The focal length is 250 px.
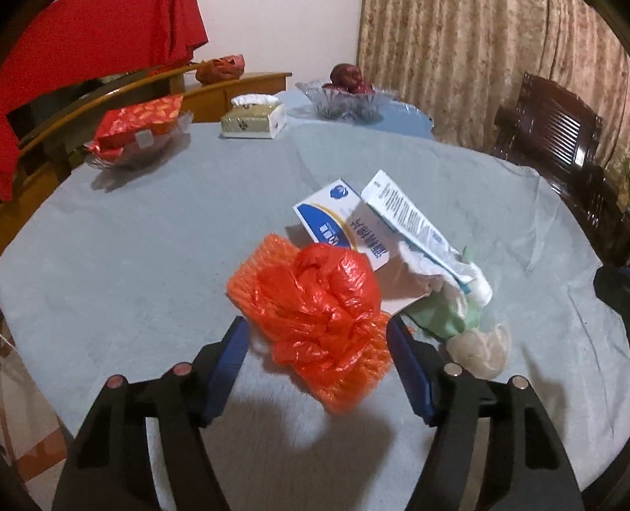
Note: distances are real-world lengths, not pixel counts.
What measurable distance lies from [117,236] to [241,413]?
0.896 ft

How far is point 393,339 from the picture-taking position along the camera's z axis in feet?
0.341

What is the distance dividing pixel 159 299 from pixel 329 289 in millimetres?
160

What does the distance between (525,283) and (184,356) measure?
33.5cm

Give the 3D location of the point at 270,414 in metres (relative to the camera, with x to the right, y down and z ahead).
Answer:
(-0.029, 0.100, 0.133)

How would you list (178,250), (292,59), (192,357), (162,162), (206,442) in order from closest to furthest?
1. (206,442)
2. (192,357)
3. (178,250)
4. (162,162)
5. (292,59)

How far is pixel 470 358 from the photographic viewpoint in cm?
12.8

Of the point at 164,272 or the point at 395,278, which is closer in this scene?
the point at 395,278

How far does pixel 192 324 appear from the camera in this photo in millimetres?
176

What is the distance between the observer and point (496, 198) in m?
0.319

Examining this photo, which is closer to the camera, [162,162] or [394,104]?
[162,162]

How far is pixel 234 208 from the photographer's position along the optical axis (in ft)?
0.927

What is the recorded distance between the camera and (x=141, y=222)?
269 millimetres

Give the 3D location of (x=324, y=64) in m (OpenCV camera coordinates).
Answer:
(0.071, -1.683, 1.730)

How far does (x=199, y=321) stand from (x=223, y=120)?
43.8 centimetres

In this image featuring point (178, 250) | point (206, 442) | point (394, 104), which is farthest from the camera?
point (394, 104)

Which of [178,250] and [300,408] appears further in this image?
[178,250]

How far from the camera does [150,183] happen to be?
1.133ft

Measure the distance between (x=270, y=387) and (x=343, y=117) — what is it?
606 millimetres

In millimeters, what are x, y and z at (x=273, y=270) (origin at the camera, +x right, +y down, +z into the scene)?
(-23, 9, 137)

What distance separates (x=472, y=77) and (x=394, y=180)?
2.053 m

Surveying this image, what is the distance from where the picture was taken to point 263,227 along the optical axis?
0.257 metres

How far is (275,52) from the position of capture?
53.84 inches
